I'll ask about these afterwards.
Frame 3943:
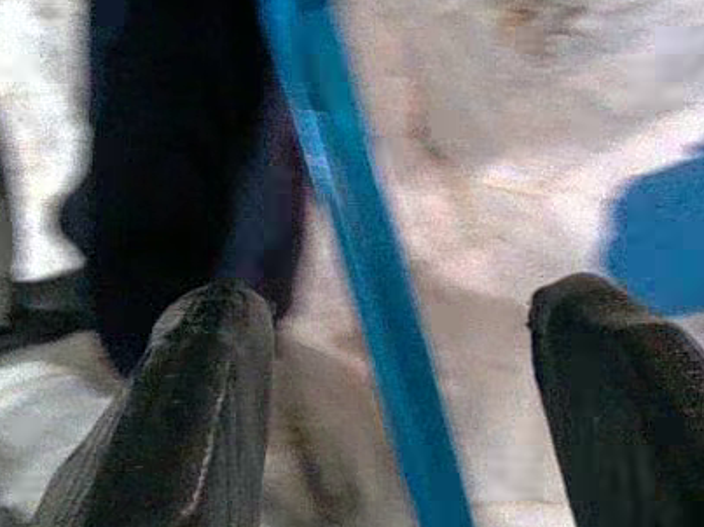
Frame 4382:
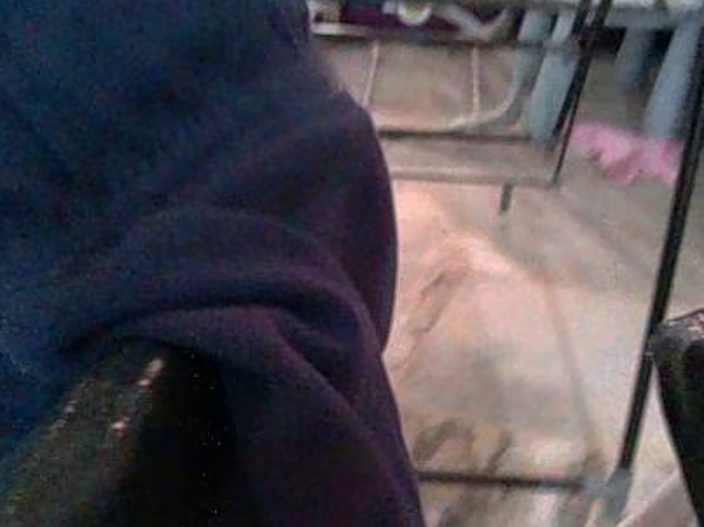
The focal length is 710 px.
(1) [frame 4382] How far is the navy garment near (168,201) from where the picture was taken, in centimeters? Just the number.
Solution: 9.4
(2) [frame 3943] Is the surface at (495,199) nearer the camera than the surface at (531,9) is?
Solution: yes
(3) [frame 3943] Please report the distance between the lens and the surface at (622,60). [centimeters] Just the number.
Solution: 106.1
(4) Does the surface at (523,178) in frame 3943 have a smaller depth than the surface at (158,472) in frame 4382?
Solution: no
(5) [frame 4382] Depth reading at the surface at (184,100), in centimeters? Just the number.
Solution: 10.0
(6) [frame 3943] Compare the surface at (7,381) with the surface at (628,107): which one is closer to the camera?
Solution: surface at (7,381)
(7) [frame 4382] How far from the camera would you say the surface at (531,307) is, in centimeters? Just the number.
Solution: 103.0
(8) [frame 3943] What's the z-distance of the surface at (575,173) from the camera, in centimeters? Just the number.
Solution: 95.5
